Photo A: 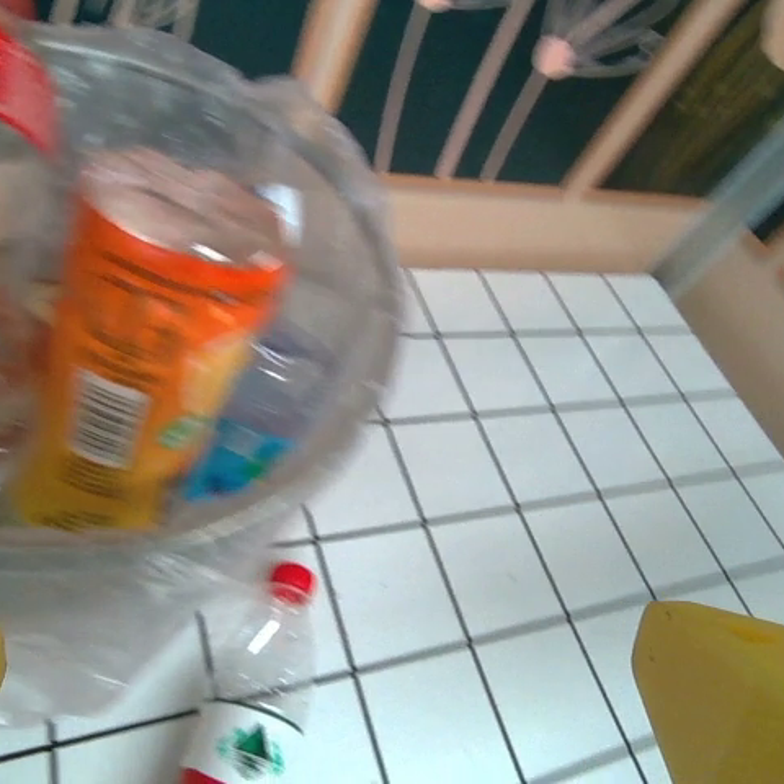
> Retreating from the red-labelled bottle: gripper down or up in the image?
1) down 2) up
2
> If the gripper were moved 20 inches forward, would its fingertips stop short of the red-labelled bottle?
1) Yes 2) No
2
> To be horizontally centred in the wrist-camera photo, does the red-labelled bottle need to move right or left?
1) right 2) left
1
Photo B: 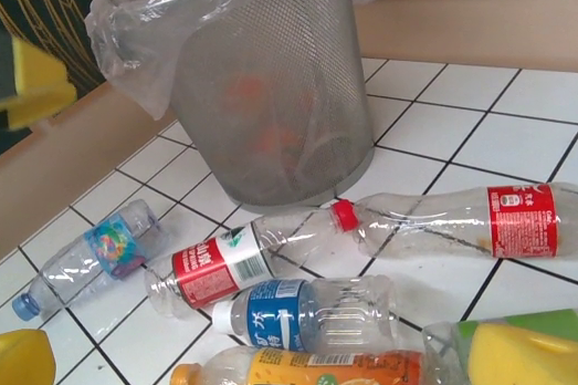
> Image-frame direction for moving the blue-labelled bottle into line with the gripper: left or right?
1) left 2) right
1
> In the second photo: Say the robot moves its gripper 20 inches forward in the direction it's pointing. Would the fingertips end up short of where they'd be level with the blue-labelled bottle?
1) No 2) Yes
1
